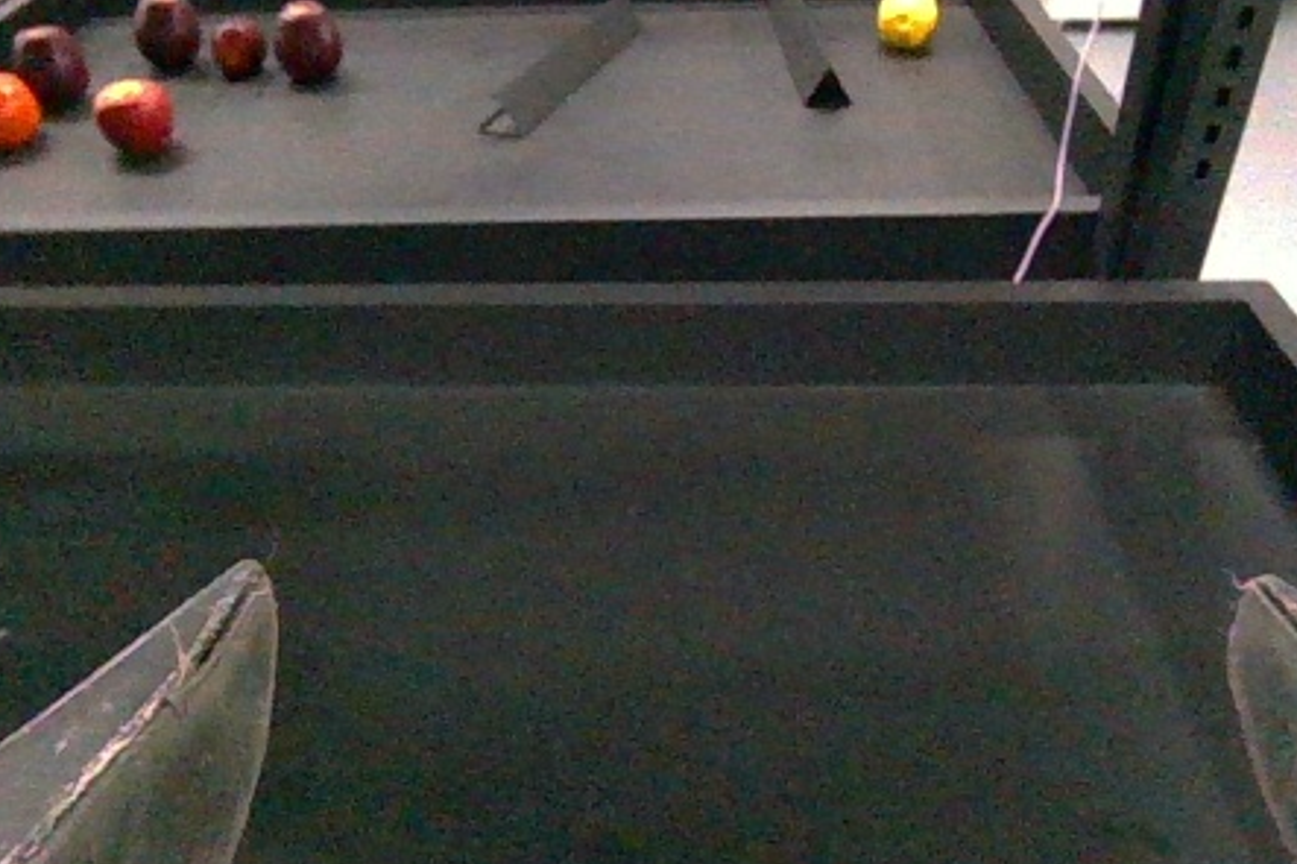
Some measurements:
(1) Is the apple @ (133, 112) small enough across to fit a 30 mm opening?
Solution: nope
